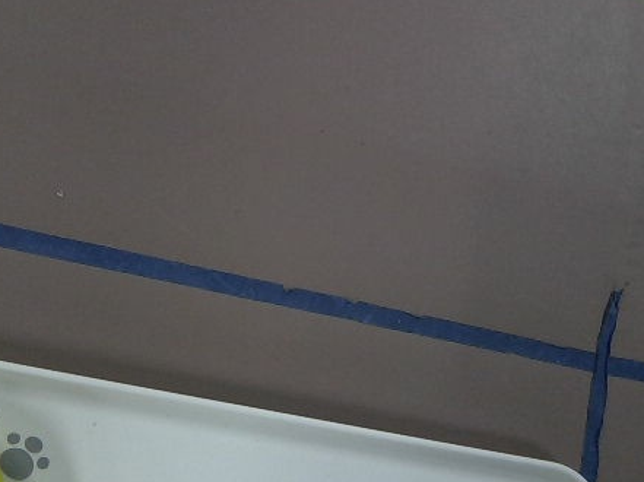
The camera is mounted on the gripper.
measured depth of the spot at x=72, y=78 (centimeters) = 31
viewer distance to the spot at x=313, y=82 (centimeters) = 33
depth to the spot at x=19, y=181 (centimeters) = 30
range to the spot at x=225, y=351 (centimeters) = 31
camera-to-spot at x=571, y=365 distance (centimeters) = 34
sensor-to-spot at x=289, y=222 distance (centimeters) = 32
